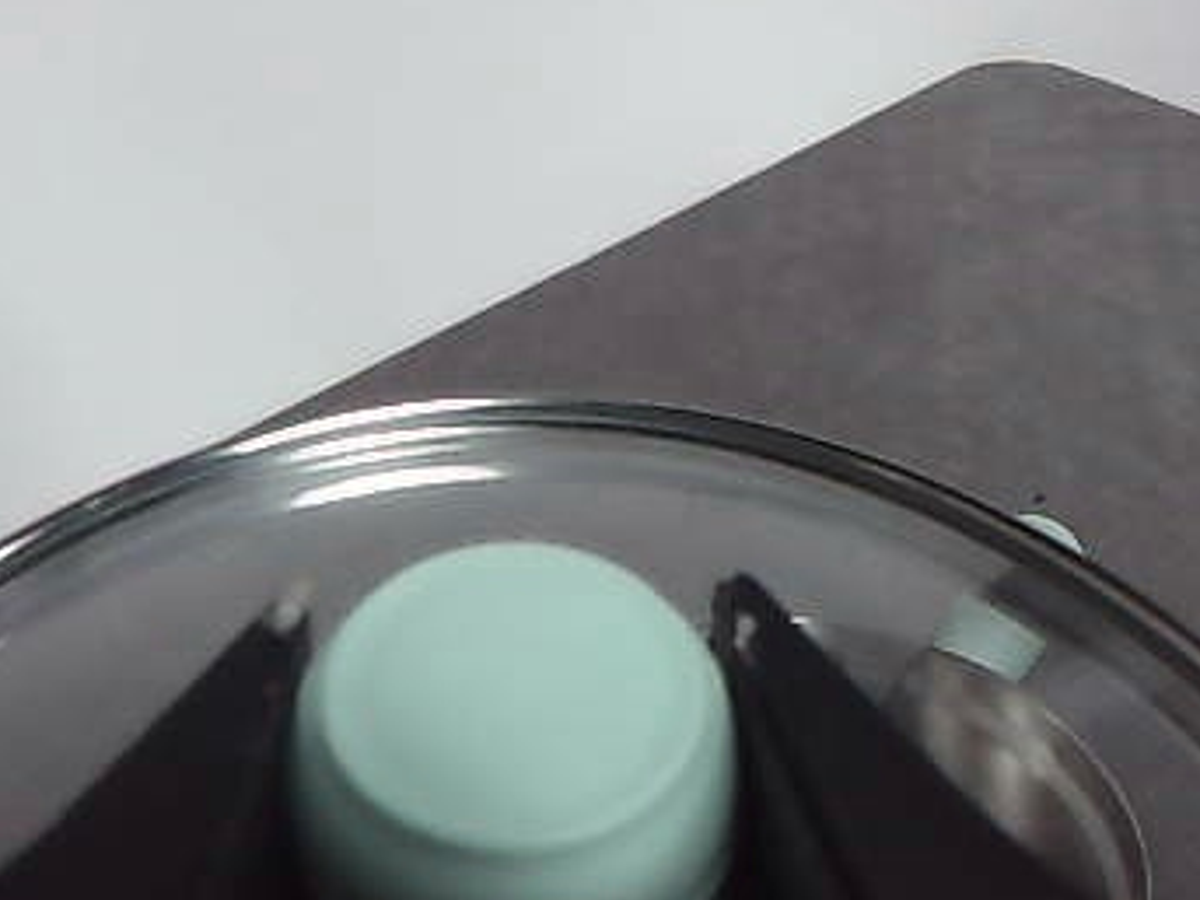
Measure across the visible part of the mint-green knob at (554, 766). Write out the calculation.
Physical size ≈ 2.8 cm
Edge pixels: (295, 766), (732, 766)
Apparent size = 732 − 295 = 437 px
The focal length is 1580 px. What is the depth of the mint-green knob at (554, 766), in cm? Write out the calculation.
Distance from the camera = focal length × physical size ÷ apparent size = 1580 × 2.8 ÷ 437 = 10.1 cm
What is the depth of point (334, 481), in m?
0.173
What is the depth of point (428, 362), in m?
0.828
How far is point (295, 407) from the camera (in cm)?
80.8
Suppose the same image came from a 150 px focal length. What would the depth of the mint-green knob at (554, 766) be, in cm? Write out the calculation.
Distance from the camera = focal length × physical size ÷ apparent size = 150 × 2.8 ÷ 437 = 1.0 cm
